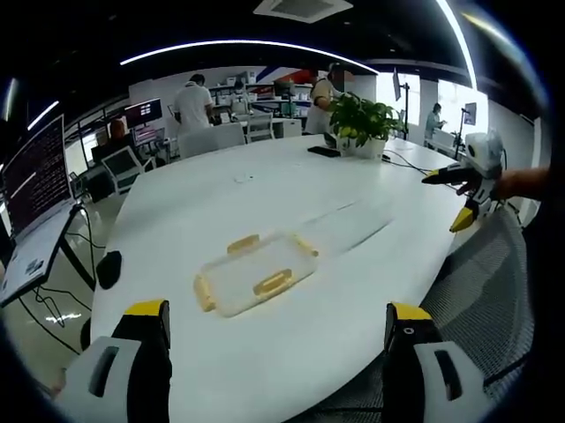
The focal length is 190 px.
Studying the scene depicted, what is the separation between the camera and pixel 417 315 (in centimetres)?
8.1

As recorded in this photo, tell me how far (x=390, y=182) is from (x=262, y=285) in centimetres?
57.0

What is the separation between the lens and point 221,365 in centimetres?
16.2

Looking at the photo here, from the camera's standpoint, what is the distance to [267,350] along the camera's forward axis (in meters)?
0.182

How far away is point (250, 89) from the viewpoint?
4.724 m

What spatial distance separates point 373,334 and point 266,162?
0.719 metres

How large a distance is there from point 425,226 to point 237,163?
2.424ft

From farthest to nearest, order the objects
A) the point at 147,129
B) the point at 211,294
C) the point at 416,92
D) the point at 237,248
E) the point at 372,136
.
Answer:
1. the point at 416,92
2. the point at 147,129
3. the point at 372,136
4. the point at 237,248
5. the point at 211,294

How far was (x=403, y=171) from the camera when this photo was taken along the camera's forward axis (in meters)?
0.680

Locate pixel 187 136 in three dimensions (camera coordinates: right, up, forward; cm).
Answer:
(-58.2, 51.5, 99.4)

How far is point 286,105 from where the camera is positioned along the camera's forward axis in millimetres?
4209

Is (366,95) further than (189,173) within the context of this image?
Yes

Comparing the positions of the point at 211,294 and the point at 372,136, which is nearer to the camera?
the point at 211,294

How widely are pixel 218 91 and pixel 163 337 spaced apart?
6236mm

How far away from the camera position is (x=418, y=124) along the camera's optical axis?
3418 mm

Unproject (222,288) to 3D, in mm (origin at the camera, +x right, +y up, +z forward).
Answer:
(-87, -108, 262)

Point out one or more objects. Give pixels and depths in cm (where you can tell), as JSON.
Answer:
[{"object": "laptop", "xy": [40, 176]}, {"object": "potted plant", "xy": [362, 123], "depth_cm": 70.8}, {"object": "black phone", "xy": [324, 152], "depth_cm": 85.4}, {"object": "white oval table", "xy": [221, 203], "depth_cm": 48.7}, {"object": "grey mesh chair", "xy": [485, 291]}, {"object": "clear plastic container", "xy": [353, 220]}]

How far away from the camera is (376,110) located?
64.2cm
